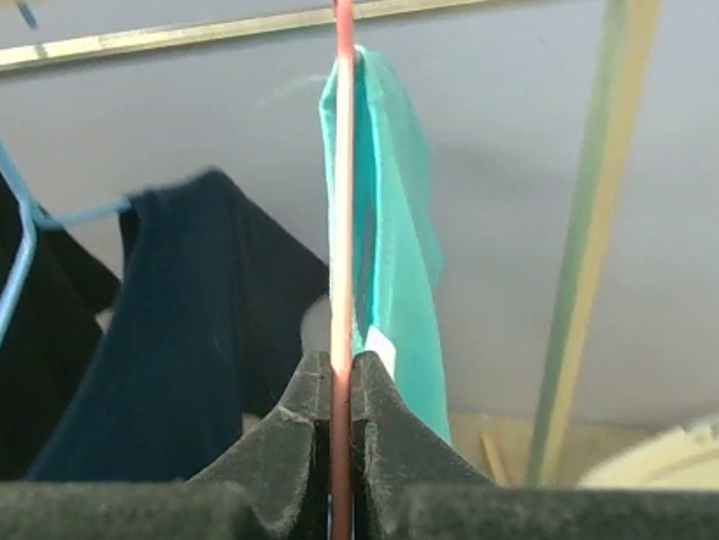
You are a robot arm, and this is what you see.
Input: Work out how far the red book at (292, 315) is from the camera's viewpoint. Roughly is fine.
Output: No red book in this image.
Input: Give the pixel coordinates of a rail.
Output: (214, 34)
